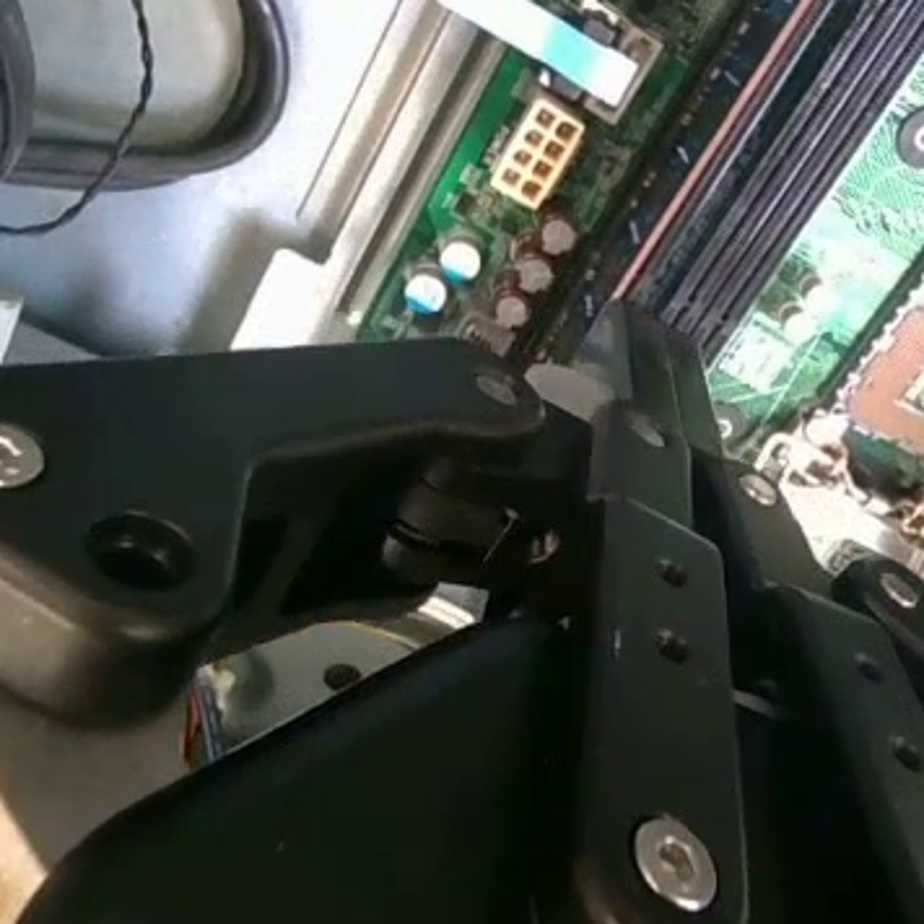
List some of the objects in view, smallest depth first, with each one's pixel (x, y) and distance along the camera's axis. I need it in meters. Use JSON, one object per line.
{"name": "capacitor", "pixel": [556, 234], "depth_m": 0.194}
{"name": "capacitor", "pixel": [533, 271], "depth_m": 0.197}
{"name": "capacitor", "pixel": [460, 260], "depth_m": 0.199}
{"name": "capacitor", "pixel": [512, 310], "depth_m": 0.200}
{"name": "capacitor", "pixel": [426, 294], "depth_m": 0.202}

